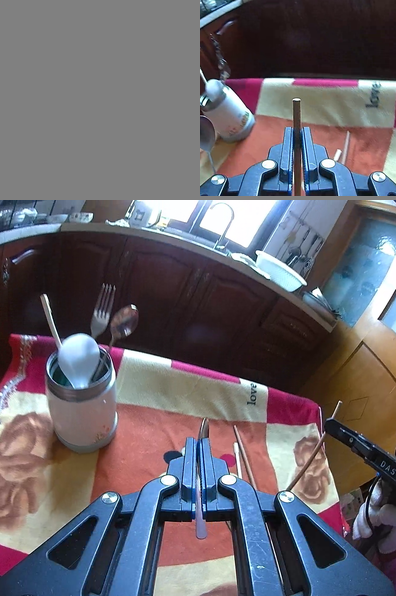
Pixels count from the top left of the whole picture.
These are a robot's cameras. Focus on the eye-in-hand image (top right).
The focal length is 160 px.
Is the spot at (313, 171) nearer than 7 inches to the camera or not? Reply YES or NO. YES
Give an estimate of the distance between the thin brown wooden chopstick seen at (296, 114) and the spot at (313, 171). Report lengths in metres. 0.049 metres
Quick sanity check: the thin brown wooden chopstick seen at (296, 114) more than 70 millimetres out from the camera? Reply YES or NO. YES
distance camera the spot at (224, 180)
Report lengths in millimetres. 64 millimetres
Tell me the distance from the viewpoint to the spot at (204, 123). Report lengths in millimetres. 207 millimetres
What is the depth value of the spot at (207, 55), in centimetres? 87.1 centimetres
